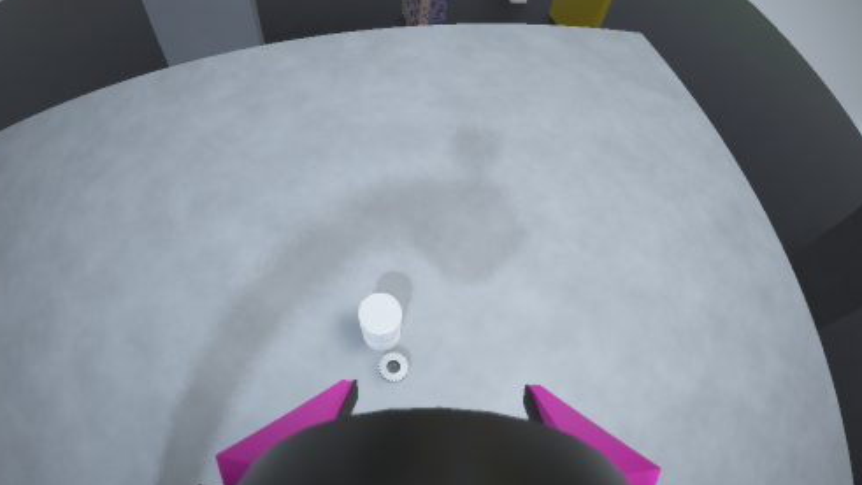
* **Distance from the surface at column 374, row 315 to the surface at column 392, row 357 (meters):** 0.06
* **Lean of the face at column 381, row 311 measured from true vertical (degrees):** 90
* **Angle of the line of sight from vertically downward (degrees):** 28
